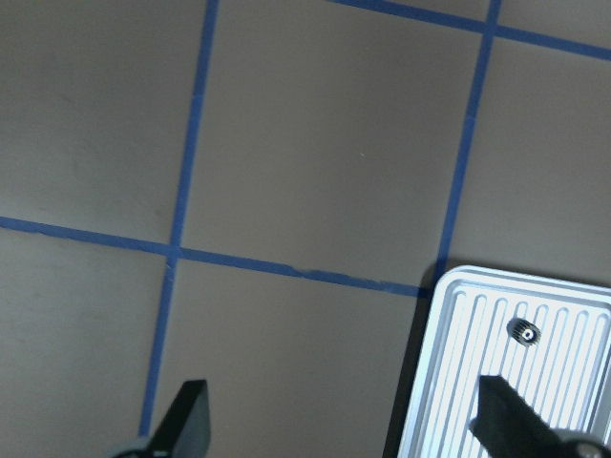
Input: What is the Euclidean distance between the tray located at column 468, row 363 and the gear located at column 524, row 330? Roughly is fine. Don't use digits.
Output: Two inches
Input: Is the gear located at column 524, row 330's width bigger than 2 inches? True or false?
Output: False
